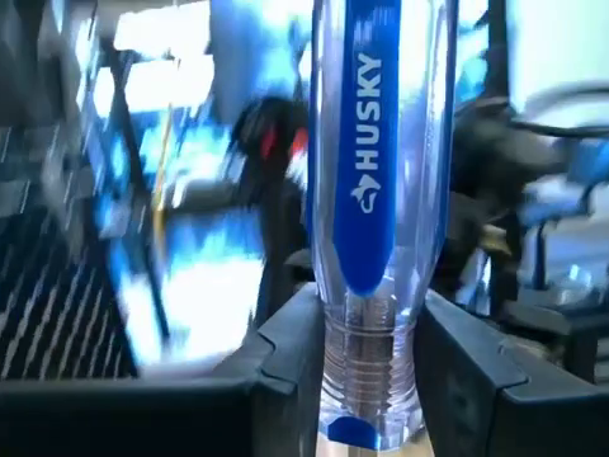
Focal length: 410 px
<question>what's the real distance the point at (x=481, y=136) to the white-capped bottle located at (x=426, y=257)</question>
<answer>This image doesn't seem to have a white-capped bottle in it.</answer>
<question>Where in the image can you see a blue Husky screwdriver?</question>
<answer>(x=376, y=191)</answer>
